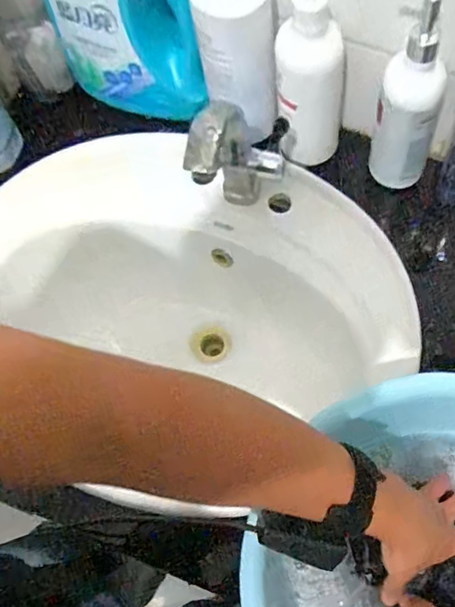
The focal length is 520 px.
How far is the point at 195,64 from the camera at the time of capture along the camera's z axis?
717mm

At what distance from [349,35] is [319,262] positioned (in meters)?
0.226

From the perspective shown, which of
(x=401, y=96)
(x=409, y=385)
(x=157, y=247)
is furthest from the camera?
(x=157, y=247)

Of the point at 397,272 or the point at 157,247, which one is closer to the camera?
the point at 397,272

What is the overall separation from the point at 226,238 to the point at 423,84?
0.267 meters

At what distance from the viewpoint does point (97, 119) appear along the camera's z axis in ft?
2.634

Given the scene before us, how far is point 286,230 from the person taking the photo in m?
0.674

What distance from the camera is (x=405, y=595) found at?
412 mm

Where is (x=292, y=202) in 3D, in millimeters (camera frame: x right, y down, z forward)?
(83, -112, 675)

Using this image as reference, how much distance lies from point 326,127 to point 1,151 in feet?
1.309

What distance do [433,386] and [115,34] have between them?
1.731ft

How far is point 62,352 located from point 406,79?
1.542 feet

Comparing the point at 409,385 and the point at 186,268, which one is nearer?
the point at 409,385

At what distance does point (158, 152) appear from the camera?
73.0 cm

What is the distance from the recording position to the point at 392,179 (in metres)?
0.678

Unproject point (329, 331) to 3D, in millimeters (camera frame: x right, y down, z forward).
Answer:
(131, 37, 664)

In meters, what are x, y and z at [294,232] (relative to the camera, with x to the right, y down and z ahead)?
(0.085, -0.078, 0.670)

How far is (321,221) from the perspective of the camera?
0.657 m

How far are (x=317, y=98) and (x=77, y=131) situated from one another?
0.328 m

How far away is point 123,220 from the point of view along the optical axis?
2.281 ft

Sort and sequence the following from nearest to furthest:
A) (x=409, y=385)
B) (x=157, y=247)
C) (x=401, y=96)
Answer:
(x=409, y=385) → (x=401, y=96) → (x=157, y=247)

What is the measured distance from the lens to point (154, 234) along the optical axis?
700 mm

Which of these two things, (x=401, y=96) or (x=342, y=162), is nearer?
(x=401, y=96)
